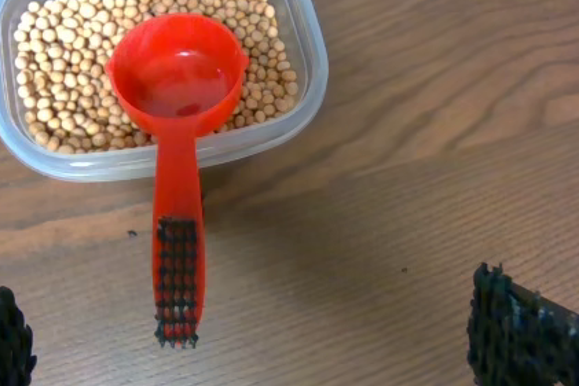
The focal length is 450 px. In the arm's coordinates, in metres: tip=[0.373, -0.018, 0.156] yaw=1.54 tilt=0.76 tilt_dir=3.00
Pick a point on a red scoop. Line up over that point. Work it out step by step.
Red scoop: pixel (176, 76)
Going straight down, the gripper lands at: (206, 323)
Error right in the image ~ -0.022 m
Error up in the image ~ 0.125 m
Image right, in the arm's axes = (cos(yaw), sin(yaw)) = (cos(1.54), sin(1.54)) = (0.031, 1.000)
Image up, in the arm's axes = (-sin(yaw), cos(yaw)) = (-1.000, 0.031)
Move = error right * image right + error up * image up = -0.022 * (0.031, 1.000) + 0.125 * (-1.000, 0.031) = (-0.126, -0.018) m
Goal = tip + move = (0.373, -0.018) + (-0.126, -0.018) = (0.247, -0.036) m
Distance to move = sqrt((-0.126)**2 + (-0.018)**2) = 0.127 m
Lined up already (within 0.02 m)? 0.127 >= 0.02, so no
